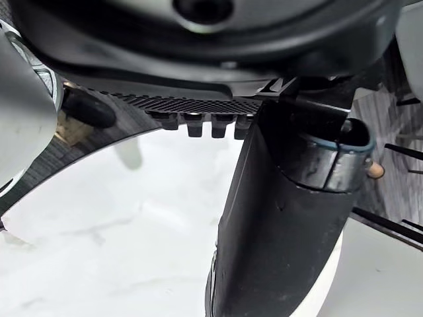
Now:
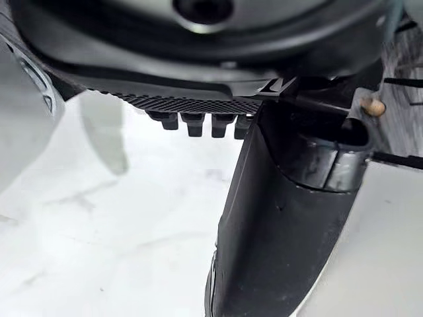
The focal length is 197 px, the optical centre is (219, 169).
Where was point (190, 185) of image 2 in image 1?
[195, 232]
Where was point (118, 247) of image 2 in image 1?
[116, 284]
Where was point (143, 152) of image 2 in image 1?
[162, 199]
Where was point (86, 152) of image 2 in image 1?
[113, 194]
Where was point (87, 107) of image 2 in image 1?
[125, 157]
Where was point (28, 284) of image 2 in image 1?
[25, 308]
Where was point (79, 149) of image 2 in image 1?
[108, 191]
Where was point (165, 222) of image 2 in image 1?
[165, 265]
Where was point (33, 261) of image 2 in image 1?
[36, 287]
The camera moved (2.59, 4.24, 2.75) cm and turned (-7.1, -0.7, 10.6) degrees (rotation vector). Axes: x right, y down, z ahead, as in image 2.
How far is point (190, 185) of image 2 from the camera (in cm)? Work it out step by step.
Match in image 1: (195, 232)
Lens distortion: small
Corrected for the turn = (195, 232) rotated by (7.1, 0.7, -10.6) degrees = (208, 209)
Disparity in y = 209 − 185 = 24 px
Pixels from centre = 209 − 169 = 40 px
Depth = (focal length × move down − pixels from centre × move ahead) ÷ disparity = (197 × 4.24 − 40 × 2.75) ÷ 24 = (835.28 − 110) ÷ 24 = 725.28 ÷ 24 = 30.2 cm
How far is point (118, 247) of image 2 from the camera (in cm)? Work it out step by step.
Match in image 1: (116, 284)
Lens distortion: small
Corrected for the turn = (116, 284) rotated by (7.1, 0.7, -10.6) degrees = (145, 268)
Disparity in x = 145 − 118 = 27 px
Pixels from centre = 145 − 219 = -74 px
Depth = (focal length × move right − pixels from centre × move ahead) ÷ disparity = (197 × 2.59 − (-74) × 2.75) ÷ 27 = (510.23 − (-203.5)) ÷ 27 = 713.73 ÷ 27 = 26.4 cm
